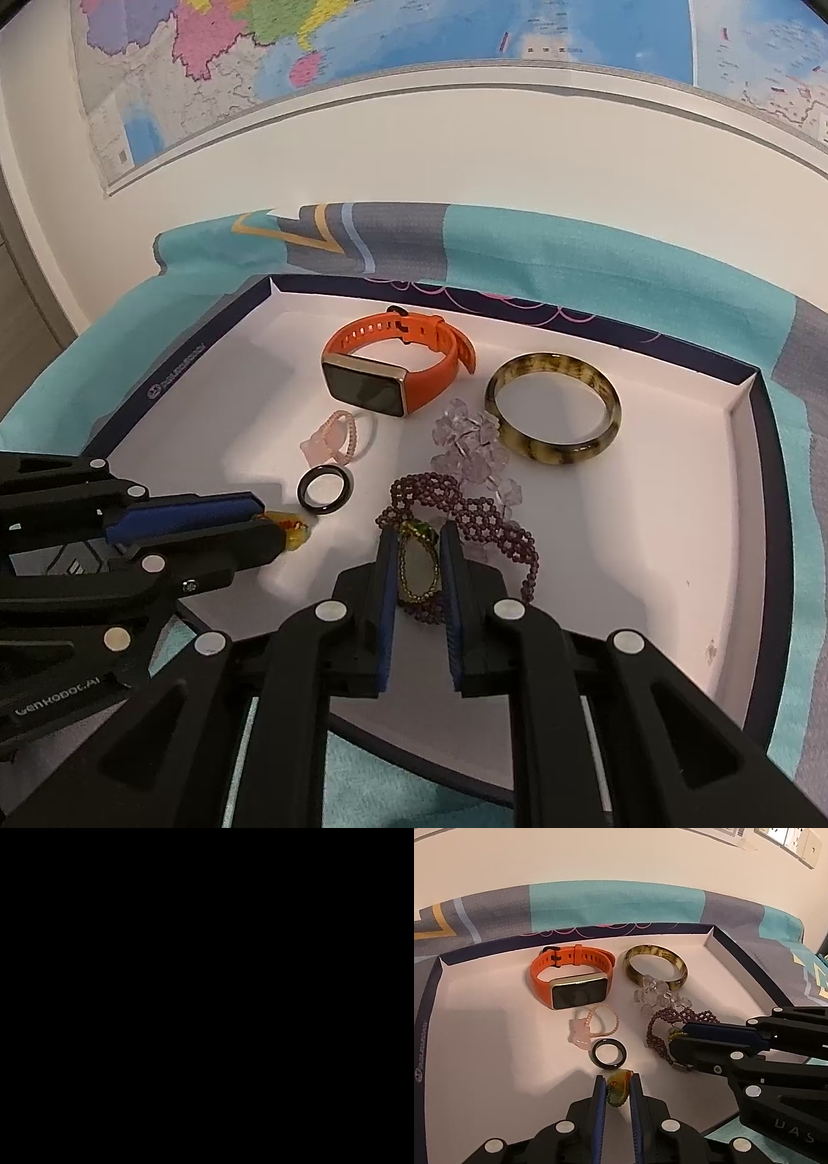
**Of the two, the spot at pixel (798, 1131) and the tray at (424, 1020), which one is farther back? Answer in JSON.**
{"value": "tray at (424, 1020)"}

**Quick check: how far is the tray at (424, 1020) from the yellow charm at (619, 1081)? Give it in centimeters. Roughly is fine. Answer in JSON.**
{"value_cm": 14}

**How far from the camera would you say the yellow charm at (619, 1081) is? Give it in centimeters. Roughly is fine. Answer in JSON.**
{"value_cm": 12}

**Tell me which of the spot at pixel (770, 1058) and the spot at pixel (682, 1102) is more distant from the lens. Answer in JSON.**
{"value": "spot at pixel (770, 1058)"}

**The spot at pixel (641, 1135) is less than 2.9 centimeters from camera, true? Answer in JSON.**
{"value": false}

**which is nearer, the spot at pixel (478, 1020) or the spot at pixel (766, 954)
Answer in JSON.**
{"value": "spot at pixel (478, 1020)"}

